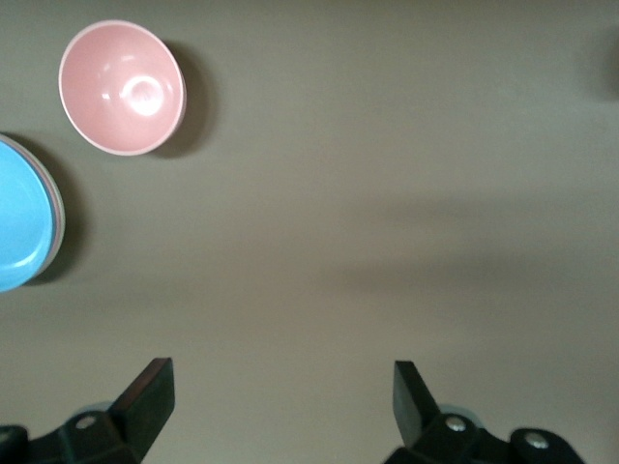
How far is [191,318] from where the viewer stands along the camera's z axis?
513 mm

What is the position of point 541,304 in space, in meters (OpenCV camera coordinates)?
(0.301, 0.094, 0.487)

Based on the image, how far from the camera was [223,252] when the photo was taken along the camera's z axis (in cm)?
49.1

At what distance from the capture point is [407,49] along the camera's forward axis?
16.89 inches

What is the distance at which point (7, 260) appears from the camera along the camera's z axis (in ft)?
1.599

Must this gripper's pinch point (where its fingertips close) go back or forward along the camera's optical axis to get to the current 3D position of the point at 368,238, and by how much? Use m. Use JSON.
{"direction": "forward", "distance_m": 0.312}

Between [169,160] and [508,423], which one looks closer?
[169,160]

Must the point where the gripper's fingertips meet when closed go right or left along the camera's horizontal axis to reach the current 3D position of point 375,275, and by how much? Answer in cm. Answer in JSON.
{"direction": "right", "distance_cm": 9.3}

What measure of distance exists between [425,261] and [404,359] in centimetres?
14.1

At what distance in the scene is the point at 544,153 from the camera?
0.446 meters

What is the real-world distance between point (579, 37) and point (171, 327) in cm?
61.7

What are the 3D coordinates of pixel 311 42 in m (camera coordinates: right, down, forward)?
(0.000, -0.222, 0.432)

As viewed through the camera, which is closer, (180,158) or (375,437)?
(180,158)

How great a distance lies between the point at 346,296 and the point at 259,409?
0.215m

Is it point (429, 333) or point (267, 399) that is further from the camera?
point (267, 399)

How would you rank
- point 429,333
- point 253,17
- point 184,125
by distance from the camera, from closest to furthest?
point 253,17 → point 184,125 → point 429,333

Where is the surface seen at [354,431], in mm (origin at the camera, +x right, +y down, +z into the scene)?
(62, 288, 540)

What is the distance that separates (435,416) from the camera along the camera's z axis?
4.42 inches

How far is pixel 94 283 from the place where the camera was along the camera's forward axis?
0.509 m

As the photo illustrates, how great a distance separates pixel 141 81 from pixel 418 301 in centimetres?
43.7

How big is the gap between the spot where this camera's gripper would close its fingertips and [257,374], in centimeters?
39.5

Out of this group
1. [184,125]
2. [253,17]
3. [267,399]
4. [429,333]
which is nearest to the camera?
[253,17]

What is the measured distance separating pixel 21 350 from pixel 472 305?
2.090 ft

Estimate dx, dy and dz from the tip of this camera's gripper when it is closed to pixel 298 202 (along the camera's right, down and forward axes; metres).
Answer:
(-0.006, -0.099, 0.307)

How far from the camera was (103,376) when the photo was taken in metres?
0.539

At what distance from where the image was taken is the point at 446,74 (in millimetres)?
432

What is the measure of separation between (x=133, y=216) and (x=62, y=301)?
16.7 cm
